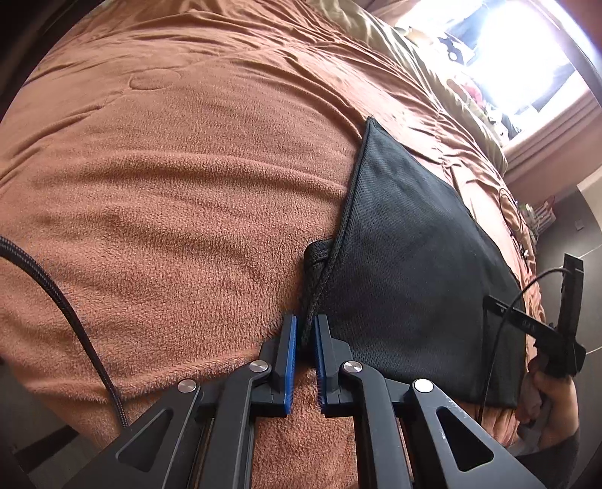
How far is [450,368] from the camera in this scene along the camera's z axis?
0.461 ft

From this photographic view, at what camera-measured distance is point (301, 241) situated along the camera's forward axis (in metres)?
0.136

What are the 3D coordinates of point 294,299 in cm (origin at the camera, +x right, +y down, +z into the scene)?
(-0.4, 2.1, 11.9)

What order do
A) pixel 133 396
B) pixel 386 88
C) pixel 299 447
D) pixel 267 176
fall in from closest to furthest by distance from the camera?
pixel 133 396 → pixel 299 447 → pixel 267 176 → pixel 386 88

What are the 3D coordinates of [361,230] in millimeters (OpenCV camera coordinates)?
(40, -20, 150)

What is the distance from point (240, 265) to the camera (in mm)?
113

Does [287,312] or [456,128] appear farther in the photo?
[456,128]

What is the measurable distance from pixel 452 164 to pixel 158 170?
0.539m

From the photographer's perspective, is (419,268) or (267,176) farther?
(419,268)

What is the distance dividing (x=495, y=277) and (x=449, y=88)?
3.395 feet

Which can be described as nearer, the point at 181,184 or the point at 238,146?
the point at 181,184

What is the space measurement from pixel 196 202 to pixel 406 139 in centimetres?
35.0

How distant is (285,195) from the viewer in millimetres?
145

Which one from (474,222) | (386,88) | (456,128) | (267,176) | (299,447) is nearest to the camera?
(299,447)

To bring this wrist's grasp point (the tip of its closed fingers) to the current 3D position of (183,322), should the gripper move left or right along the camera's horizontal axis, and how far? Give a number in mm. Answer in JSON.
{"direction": "left", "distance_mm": 51}

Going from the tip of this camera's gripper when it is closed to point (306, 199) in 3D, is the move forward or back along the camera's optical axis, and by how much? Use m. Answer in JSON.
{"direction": "forward", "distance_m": 0.021}

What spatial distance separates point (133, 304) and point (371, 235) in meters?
0.147

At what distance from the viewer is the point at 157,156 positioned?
10.8 centimetres

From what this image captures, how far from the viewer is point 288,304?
0.383 ft

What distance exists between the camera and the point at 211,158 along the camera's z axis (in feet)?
0.409

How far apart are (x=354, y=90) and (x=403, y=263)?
0.343m

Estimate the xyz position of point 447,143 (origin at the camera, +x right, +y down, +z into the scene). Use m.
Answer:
(0.386, -0.310, 0.465)

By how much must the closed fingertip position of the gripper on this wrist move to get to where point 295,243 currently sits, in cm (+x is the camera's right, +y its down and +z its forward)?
(-0.4, -4.4, 0.3)

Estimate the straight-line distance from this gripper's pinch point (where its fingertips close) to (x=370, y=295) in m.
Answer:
0.043

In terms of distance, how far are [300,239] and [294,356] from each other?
7.0 cm

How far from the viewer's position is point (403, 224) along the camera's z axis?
179 mm

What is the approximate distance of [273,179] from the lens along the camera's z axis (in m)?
0.143
